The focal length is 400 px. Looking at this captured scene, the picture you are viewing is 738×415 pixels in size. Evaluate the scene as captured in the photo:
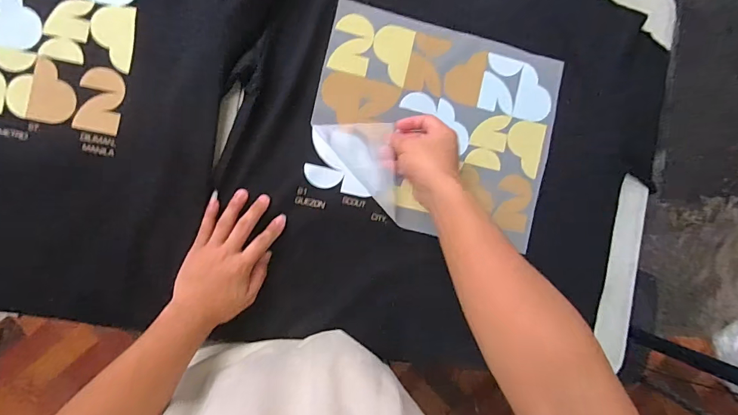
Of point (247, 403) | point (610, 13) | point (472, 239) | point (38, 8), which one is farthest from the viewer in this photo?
point (610, 13)

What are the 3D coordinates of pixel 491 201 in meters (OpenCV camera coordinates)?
(0.172, -0.009, 0.568)

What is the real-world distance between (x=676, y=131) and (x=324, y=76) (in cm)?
158.9

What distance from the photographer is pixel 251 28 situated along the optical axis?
1.609 ft

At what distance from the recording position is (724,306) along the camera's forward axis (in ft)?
5.385

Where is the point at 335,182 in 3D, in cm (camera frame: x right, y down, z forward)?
(-4.6, -3.4, 53.0)

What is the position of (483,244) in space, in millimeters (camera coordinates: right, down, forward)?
(112, 36, 398)

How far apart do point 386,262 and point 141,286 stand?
0.312 meters

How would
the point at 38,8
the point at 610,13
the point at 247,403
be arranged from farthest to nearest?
the point at 610,13, the point at 38,8, the point at 247,403

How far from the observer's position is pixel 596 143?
0.615 m

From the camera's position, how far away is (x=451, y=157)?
0.456 meters

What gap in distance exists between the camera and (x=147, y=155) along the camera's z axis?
0.488m

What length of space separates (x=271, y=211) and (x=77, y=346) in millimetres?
1179

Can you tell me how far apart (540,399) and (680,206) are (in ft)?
5.548

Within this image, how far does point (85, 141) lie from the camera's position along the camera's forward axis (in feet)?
1.565

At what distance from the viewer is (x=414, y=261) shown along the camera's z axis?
0.532 m

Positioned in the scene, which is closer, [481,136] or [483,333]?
[483,333]

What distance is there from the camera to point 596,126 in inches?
24.22

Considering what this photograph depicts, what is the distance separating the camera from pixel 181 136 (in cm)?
49.1

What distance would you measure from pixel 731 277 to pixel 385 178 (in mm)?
1838

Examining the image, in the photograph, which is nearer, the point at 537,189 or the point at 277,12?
the point at 277,12

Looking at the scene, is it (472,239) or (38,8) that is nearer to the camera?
(472,239)

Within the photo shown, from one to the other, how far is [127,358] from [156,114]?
11.39 inches
